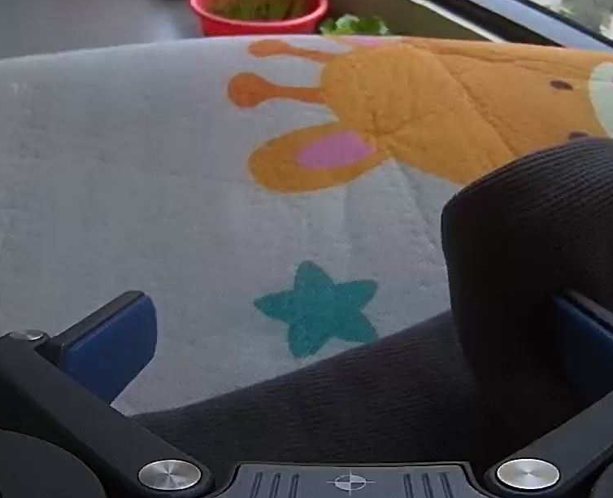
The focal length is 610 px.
Input: The spot at [398, 369] and the spot at [136, 36]: how much farther off is the second one?
Output: Looks like 1340 millimeters.
Input: What is the depth separation between the spot at [161, 45] and the spot at [83, 33], the farther of the two?
Output: Estimated 1183 millimeters.
Input: Taking depth into account, what's the distance between the spot at [602, 22] and the spot at [3, 48]?
Output: Close to 1530 millimeters.
Input: The spot at [602, 22] or the spot at [311, 377]: which one is nearer the camera?
Output: The closer one is the spot at [311, 377].
Input: Is the gap between the camera and the spot at [3, 48] smaller than 2000 millimeters? Reply YES or NO.
Output: YES
Input: Report the point-to-point distance between the spot at [83, 33] and the spot at [398, 369].
Output: Somewhere around 1611 millimeters.
